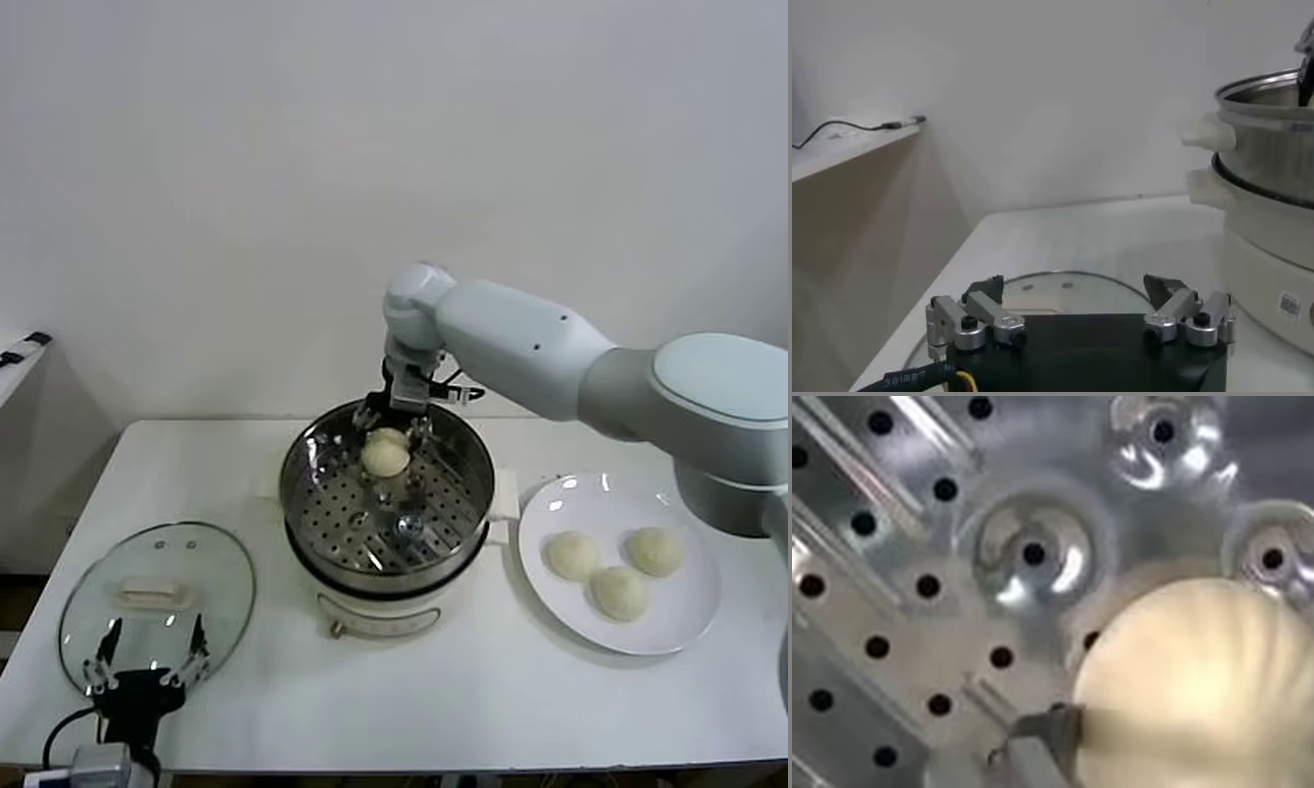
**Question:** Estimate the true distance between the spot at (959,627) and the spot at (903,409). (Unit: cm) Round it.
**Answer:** Around 6 centimeters.

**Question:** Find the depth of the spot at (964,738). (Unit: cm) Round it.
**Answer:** Around 25 centimeters.

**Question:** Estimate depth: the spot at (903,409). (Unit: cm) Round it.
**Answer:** Around 23 centimeters.

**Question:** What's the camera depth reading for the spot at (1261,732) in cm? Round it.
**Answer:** Around 22 centimeters.

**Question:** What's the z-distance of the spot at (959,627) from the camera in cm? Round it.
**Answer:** Around 24 centimeters.

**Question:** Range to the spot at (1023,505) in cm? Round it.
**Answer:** Around 23 centimeters.

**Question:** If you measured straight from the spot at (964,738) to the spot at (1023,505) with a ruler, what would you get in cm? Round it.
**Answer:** Around 7 centimeters.

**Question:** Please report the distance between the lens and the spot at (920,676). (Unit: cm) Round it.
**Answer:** Around 24 centimeters.

